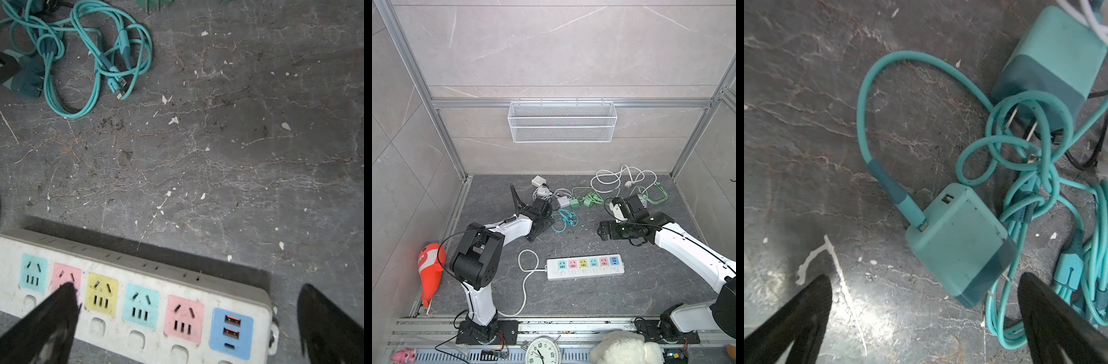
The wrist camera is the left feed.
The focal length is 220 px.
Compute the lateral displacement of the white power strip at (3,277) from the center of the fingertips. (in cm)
left by 20.3cm
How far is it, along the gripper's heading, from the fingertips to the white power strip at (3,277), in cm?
10.8cm
